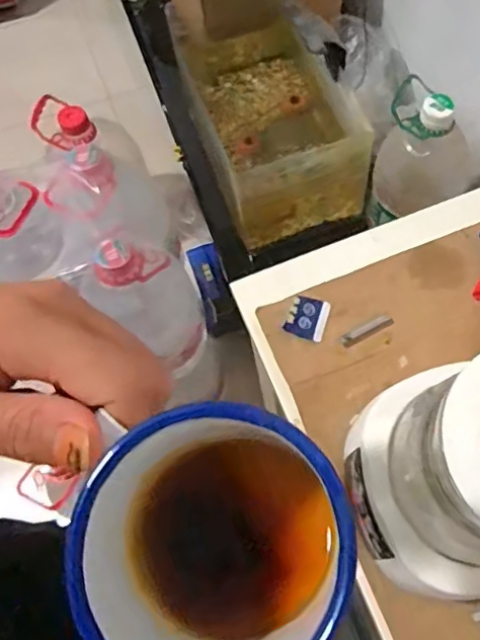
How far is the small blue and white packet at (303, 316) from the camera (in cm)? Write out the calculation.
Edges: (313, 297), (300, 338)
Physical span: about 4.2 cm
Span in pixels = sqrt((313 - 300)^2 + (338 - 297)^2) = 43 px
Focal length: about 570 px
Distance from the camera = focal length * physical span / span in pixels = 570 * 4.2 / 43 = 55.7 cm
